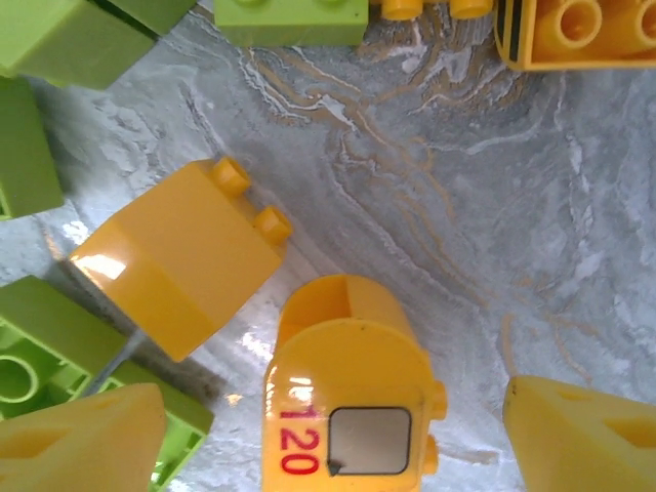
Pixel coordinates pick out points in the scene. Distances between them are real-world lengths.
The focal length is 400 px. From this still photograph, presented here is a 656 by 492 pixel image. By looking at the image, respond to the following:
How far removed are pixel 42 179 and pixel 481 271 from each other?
0.385ft

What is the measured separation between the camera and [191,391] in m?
0.123

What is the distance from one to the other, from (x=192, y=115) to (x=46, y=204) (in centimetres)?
4.2

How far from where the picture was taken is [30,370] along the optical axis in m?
0.096

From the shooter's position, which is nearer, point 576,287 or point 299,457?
point 299,457

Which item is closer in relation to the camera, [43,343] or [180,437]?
[43,343]

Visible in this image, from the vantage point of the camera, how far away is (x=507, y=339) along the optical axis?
0.396ft

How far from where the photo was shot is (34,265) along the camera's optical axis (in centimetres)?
11.2

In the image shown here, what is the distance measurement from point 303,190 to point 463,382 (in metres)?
0.077

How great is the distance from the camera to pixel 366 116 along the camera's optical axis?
4.09 inches

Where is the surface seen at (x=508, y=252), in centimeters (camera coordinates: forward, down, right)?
(11.4, 0.2, 5.1)

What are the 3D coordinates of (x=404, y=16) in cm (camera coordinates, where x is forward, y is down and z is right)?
(9.1, -5.3, 1.7)

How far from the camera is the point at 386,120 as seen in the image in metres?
0.104

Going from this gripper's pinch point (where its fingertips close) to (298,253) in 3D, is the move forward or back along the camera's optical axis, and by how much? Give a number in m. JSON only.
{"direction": "forward", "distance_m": 0.019}

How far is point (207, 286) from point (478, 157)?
77 mm

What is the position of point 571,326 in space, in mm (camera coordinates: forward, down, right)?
(120, 24, 73)

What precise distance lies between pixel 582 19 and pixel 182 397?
5.38 inches

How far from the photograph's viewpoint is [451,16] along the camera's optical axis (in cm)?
9.8

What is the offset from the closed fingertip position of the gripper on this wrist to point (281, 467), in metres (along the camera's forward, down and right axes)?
(-0.010, 0.011, -0.011)

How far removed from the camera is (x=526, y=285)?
0.116 m

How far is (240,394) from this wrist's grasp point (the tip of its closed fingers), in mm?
43

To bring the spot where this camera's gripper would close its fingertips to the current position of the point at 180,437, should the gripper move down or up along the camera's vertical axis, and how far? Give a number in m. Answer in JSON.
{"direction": "down", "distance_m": 0.020}

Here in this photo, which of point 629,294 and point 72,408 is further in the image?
point 629,294

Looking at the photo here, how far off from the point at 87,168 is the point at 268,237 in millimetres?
54

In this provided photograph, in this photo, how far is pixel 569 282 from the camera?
0.382 ft
